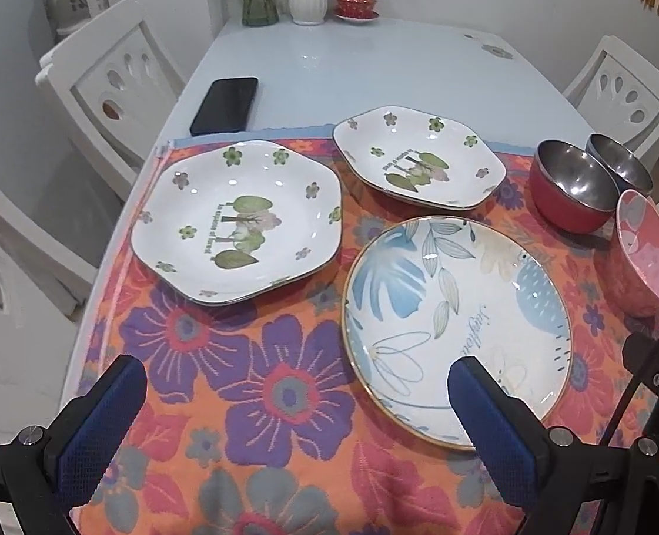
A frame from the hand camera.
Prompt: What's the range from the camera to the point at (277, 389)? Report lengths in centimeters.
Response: Roughly 24.8 centimeters.

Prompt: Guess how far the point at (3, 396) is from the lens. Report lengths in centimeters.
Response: The depth is 22.8 centimeters.

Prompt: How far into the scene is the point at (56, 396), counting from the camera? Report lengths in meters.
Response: About 0.297 meters.

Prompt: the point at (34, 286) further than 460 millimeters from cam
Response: no

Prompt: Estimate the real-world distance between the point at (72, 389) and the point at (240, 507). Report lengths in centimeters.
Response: Approximately 16.7 centimeters.

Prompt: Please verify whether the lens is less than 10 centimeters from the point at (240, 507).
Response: no

